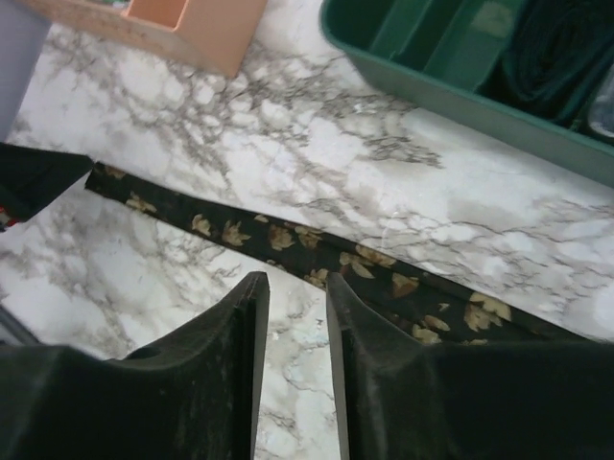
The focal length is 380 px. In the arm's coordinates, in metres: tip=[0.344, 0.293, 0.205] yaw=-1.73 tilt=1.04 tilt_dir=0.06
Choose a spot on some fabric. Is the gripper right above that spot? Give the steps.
Fabric: at (432, 307)
Going straight down, the gripper lands at: (378, 281)
Gap right in the picture ≈ 0.042 m
Gap up in the picture ≈ -0.021 m
Picture right, in the arm's axes = (cos(yaw), sin(yaw)) = (cos(-1.73), sin(-1.73)) = (-0.159, -0.987)
Picture up, in the arm's axes = (-sin(yaw), cos(yaw)) = (0.987, -0.159)
Move = gap right * picture right + gap up * picture up = 0.042 * (-0.159, -0.987) + (-0.021) * (0.987, -0.159) = (-0.027, -0.038) m
Target = tip + move = (0.344, 0.293) + (-0.027, -0.038) = (0.317, 0.255) m
Length of the move = sqrt((-0.027)^2 + (-0.038)^2) = 0.047 m
Lined up (within 0.02 m)? 0.047 >= 0.02, so no
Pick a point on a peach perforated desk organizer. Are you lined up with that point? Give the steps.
Peach perforated desk organizer: at (205, 34)
Going straight down, the gripper lands at: (378, 281)
Gap right in the picture ≈ -0.134 m
Gap up in the picture ≈ 0.222 m
Picture right, in the arm's axes = (cos(yaw), sin(yaw)) = (cos(-1.73), sin(-1.73)) = (-0.159, -0.987)
Picture up, in the arm's axes = (-sin(yaw), cos(yaw)) = (0.987, -0.159)
Move = gap right * picture right + gap up * picture up = -0.134 * (-0.159, -0.987) + 0.222 * (0.987, -0.159) = (0.240, 0.097) m
Target = tip + move = (0.344, 0.293) + (0.240, 0.097) = (0.584, 0.390) m
Length of the move = sqrt(0.240^2 + 0.097^2) = 0.259 m
Lined up (within 0.02 m)? 0.259 >= 0.02, so no
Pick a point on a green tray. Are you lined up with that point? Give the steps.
Green tray: at (427, 52)
Going straight down, the gripper lands at: (378, 281)
Gap right in the picture ≈ 0.051 m
Gap up in the picture ≈ 0.181 m
Picture right, in the arm's axes = (cos(yaw), sin(yaw)) = (cos(-1.73), sin(-1.73)) = (-0.159, -0.987)
Picture up, in the arm's axes = (-sin(yaw), cos(yaw)) = (0.987, -0.159)
Move = gap right * picture right + gap up * picture up = 0.051 * (-0.159, -0.987) + 0.181 * (0.987, -0.159) = (0.171, -0.079) m
Target = tip + move = (0.344, 0.293) + (0.171, -0.079) = (0.515, 0.214) m
Length of the move = sqrt(0.171^2 + (-0.079)^2) = 0.188 m
Lined up (within 0.02 m)? 0.188 >= 0.02, so no
